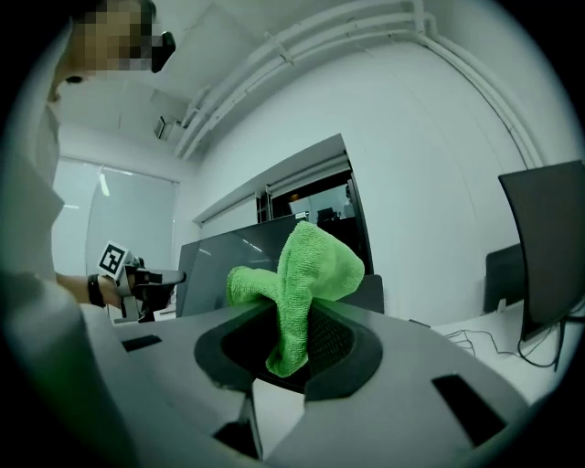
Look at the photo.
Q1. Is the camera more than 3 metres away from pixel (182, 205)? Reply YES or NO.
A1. NO

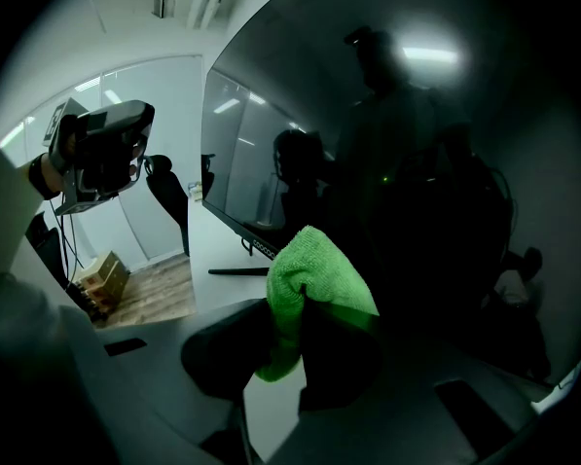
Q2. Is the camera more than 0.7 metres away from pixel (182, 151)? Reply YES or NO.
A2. YES

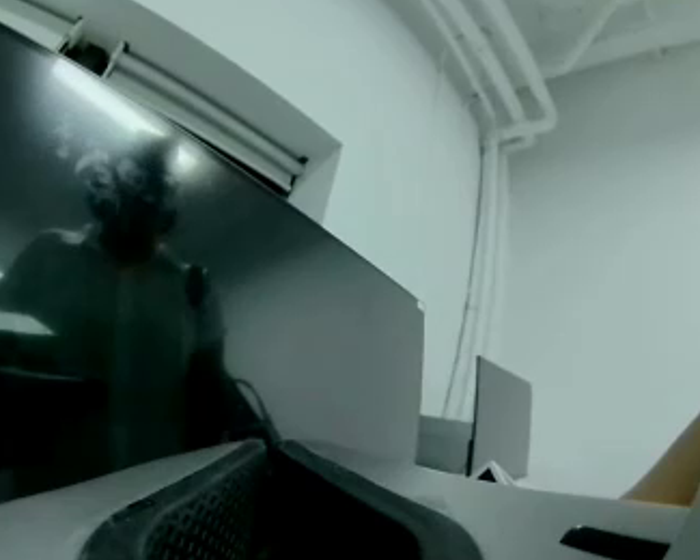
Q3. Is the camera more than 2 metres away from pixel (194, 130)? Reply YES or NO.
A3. NO

